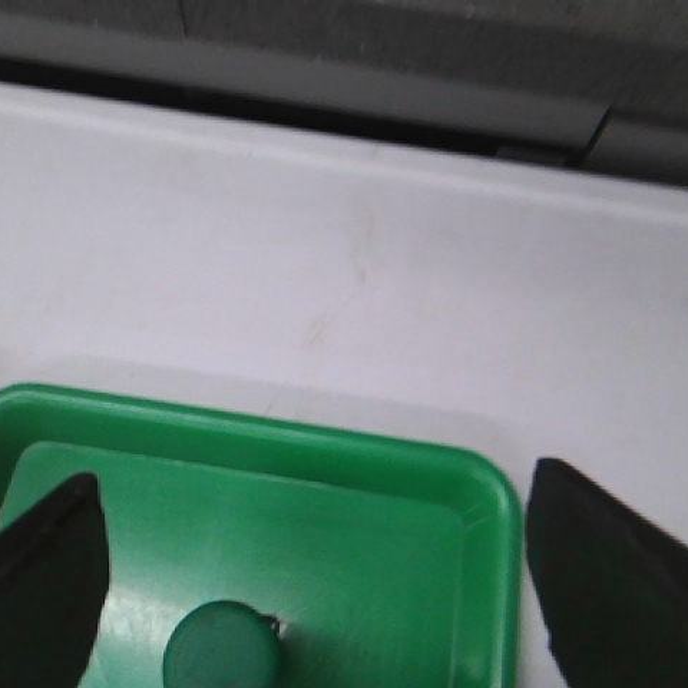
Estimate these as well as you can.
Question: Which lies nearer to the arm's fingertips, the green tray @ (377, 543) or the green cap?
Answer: green cap

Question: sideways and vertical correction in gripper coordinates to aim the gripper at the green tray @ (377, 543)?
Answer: 26 mm to the right, then 131 mm down

